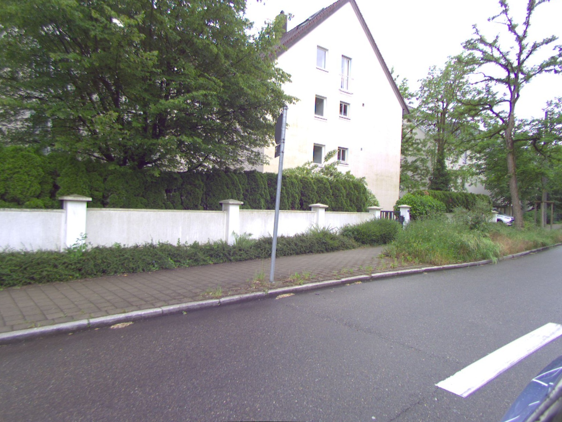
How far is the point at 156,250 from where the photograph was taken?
7.58m

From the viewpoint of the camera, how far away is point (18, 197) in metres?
6.46

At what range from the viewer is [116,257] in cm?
680

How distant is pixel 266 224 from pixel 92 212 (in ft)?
16.3

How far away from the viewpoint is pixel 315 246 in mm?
10786

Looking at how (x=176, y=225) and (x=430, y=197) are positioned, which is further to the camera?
(x=430, y=197)

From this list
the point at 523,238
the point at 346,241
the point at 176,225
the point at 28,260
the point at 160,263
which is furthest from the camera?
the point at 523,238

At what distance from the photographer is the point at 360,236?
12.9 m

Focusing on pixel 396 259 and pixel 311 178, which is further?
pixel 311 178

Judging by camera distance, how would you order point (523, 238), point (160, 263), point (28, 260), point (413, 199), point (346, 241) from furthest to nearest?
point (413, 199) > point (523, 238) > point (346, 241) > point (160, 263) > point (28, 260)

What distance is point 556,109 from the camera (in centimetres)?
1709

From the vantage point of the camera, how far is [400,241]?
10.2m

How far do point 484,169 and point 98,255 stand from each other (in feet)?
64.1

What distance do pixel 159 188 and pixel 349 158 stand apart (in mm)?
15037

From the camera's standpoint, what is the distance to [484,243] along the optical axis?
11.3m

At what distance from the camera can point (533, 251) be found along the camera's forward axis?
43.2 feet

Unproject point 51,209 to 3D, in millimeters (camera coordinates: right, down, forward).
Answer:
(-4460, -35, 6556)

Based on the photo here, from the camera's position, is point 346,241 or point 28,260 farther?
point 346,241

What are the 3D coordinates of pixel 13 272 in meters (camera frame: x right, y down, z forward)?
(-4.40, 0.96, 5.53)

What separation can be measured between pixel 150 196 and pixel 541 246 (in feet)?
47.2

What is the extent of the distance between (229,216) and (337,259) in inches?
121

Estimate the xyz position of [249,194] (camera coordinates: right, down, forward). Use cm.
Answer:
(-97, -50, 1074)

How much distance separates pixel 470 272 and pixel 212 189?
6788 mm
